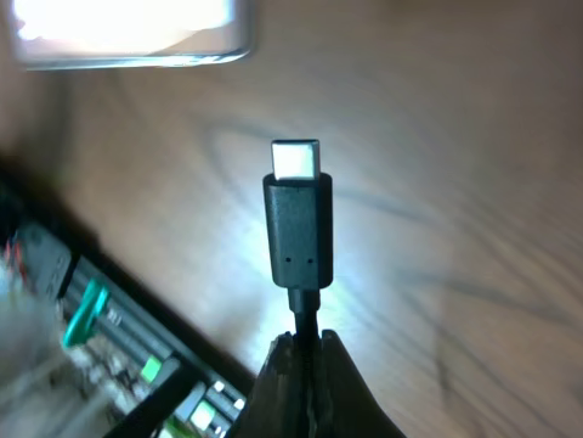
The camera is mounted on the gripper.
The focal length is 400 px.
z offset the spot at pixel [553, 170] from the connector seen at [299, 225]:
6.0 in
camera-to-spot at pixel [287, 118] distance:
11.4 in
the spot at pixel [180, 260] to the connector seen at [299, 225] dist:
11.3 in
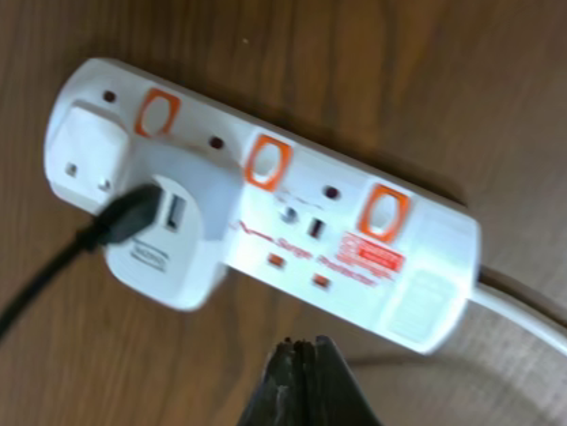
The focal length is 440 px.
z offset the spot at pixel [414, 169] from the white plug seen at [152, 230]:
1.0 in
camera-to-spot at pixel [216, 151] distance:
7.6 in
the white plug seen at [152, 230] to the spot at pixel [216, 151] dist:
1.8 in
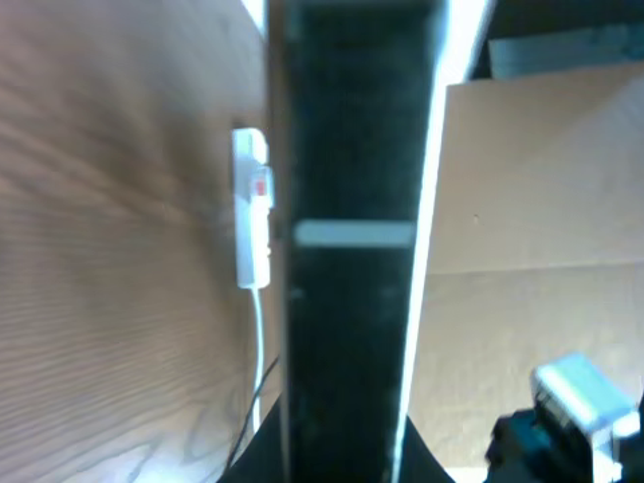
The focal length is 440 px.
z offset the socket seen at [251, 208] from the dark edge-on slab seen at [354, 230]:
19.8 in
camera-to-spot at pixel [478, 240] distance:
35.9 in
the spot at pixel [548, 403] to the dark edge-on slab seen at [354, 230] dist:
8.2 in
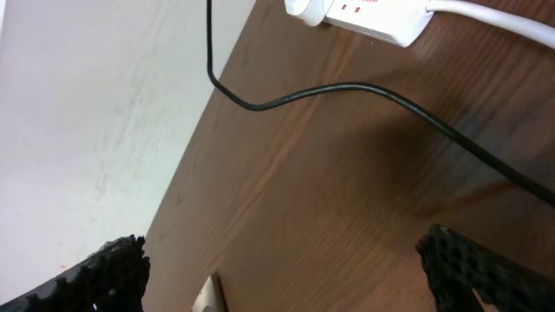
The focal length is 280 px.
z offset the socket seen at [373, 17] from the spot at pixel [534, 215]:
3.6 in
camera-to-spot at pixel [203, 189] distance:
19.8 in
the spot at pixel [36, 237] to the spot at pixel [534, 215] dist:
34.9 in
